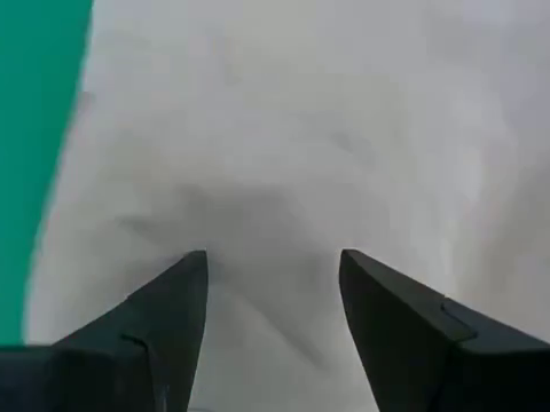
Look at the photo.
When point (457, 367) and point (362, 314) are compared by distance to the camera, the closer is point (457, 367).
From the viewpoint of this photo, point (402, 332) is 7.8 cm away.
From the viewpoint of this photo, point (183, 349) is 7.6 cm away.
